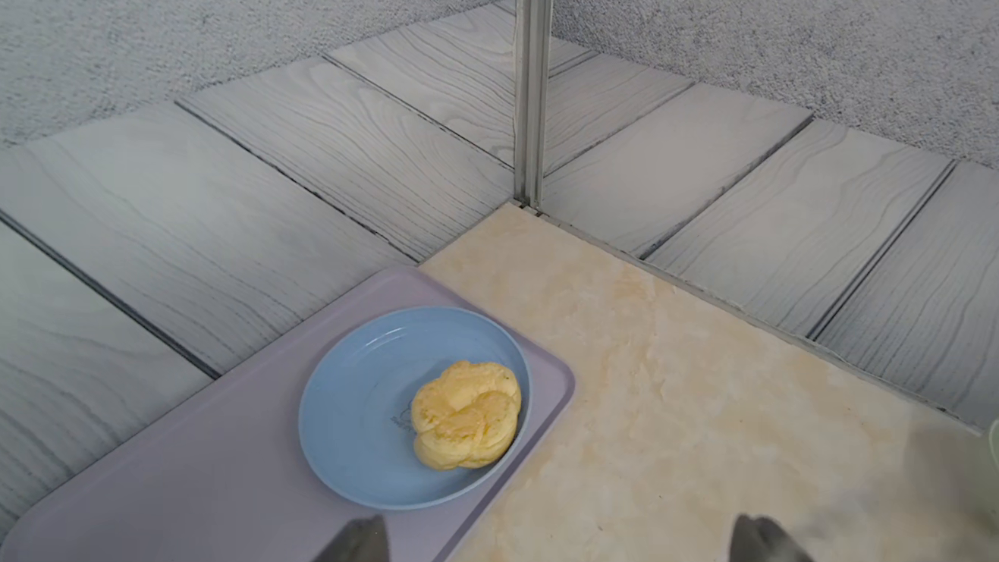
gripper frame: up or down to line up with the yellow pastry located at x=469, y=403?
down
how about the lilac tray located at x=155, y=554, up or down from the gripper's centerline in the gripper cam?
down
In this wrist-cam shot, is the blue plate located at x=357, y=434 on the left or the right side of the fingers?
left
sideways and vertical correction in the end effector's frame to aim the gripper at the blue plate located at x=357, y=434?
15.7 centimeters to the left, 24.0 centimeters down
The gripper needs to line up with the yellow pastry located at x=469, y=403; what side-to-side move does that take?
6.3 centimeters to the left
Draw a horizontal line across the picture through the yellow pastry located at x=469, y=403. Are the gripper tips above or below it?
below
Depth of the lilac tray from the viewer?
approximately 35.7 centimeters
